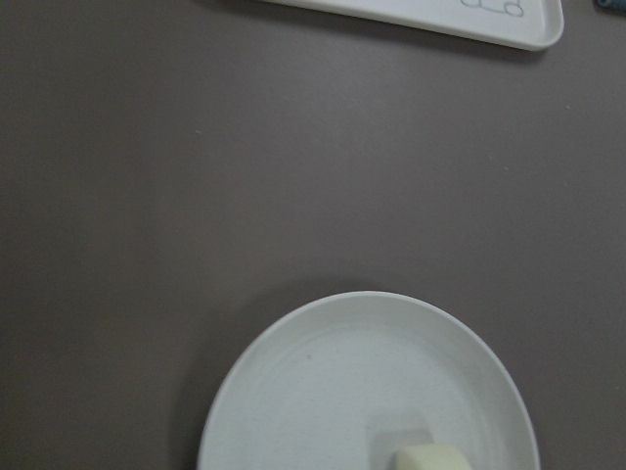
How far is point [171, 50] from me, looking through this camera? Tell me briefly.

0.293 meters.

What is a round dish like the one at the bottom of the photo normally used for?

Serving or holding food

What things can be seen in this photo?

A round white dish with a pale cream object in it, part of a white tray, and a small dark blue item, all on a grey-brown surface.

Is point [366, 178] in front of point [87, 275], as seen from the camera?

Nope

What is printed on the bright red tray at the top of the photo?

The tray is white, not red, and it has a thin grey line drawing on it.

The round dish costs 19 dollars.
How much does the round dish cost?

19 dollars

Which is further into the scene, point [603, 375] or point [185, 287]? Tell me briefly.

Point [603, 375] sits farther back.

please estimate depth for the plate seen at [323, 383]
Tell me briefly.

0.265 meters from the camera.

